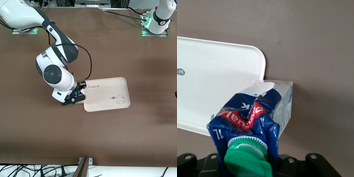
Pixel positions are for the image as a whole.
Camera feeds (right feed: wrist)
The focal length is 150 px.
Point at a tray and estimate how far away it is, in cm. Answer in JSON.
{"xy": [211, 87], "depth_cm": 34.3}
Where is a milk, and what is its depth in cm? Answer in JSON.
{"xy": [253, 122], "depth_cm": 10.4}
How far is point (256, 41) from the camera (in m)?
0.299
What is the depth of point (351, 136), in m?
0.299
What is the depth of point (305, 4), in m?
0.266
